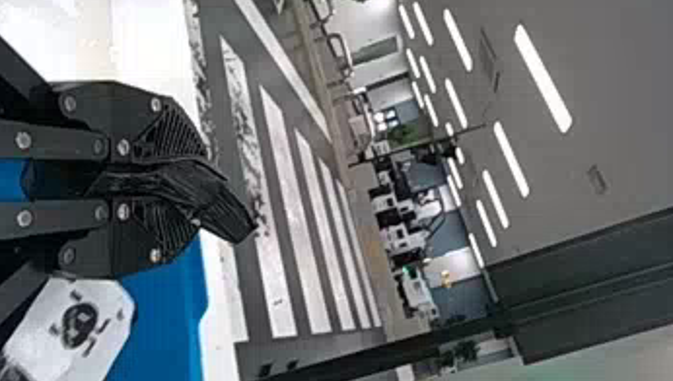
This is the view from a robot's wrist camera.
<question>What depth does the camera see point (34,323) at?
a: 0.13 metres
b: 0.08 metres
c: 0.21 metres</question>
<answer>c</answer>
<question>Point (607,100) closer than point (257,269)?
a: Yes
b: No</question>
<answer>b</answer>
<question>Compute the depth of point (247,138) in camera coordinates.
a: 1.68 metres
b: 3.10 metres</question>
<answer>b</answer>
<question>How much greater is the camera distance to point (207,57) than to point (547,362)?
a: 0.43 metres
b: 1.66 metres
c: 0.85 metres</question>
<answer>c</answer>
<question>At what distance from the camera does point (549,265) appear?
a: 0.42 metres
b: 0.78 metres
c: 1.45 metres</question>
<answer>c</answer>
